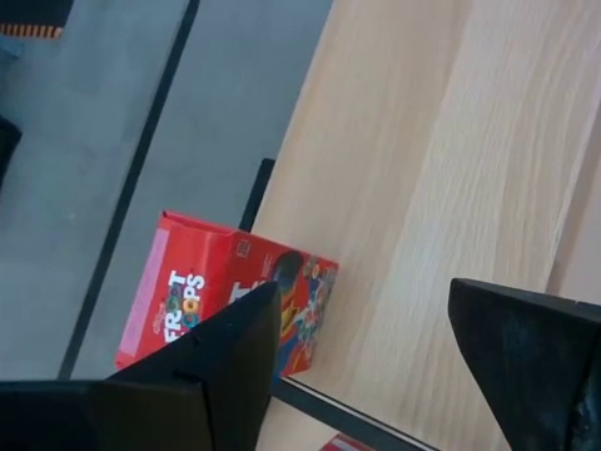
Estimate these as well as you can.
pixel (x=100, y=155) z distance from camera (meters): 1.93
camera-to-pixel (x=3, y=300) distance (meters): 2.02
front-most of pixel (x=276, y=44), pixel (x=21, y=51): pixel (x=276, y=44)
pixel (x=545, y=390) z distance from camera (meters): 0.06
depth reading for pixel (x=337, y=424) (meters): 0.22
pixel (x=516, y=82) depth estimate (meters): 0.25
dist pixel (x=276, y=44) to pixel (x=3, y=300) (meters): 1.76
